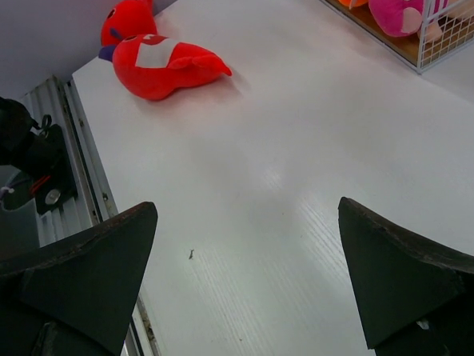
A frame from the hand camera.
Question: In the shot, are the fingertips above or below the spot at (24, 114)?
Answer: In the shot, the fingertips are below the spot at (24, 114).

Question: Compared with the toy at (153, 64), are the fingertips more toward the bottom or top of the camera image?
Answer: The fingertips are closer to the bottom edge than the toy at (153, 64).

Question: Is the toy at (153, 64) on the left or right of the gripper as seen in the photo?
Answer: Left, as far as I can tell.

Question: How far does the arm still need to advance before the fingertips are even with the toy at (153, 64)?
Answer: About 14.1 inches, forward only.

